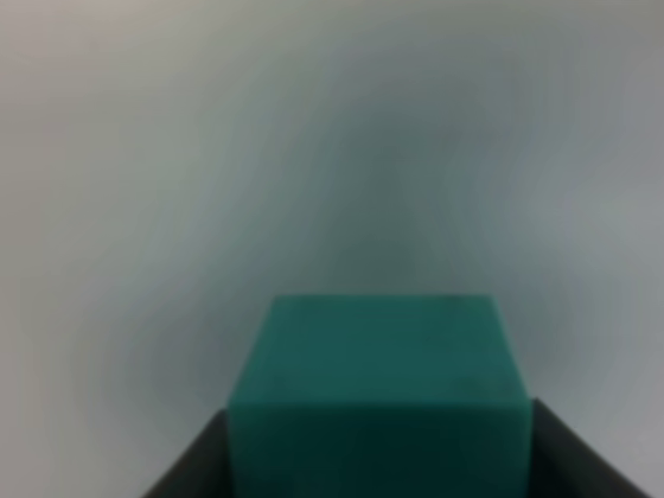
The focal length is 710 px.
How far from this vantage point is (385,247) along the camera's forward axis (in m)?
0.21

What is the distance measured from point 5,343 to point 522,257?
15.3cm

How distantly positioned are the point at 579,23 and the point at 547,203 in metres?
0.05

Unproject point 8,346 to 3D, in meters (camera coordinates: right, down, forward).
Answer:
(-0.091, 0.028, 0.204)

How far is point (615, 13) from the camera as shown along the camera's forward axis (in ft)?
0.66

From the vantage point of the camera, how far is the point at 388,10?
0.631ft

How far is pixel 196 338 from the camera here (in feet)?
0.70

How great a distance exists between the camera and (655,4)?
0.660ft

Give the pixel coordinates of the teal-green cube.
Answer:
(376, 413)

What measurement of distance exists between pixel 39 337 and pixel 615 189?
0.17 meters

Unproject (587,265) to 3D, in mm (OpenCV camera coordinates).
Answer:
(80, 5, 223)

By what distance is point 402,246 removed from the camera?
0.21 meters

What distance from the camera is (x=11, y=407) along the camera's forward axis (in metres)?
0.21

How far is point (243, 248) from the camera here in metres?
0.20

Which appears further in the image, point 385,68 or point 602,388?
point 602,388
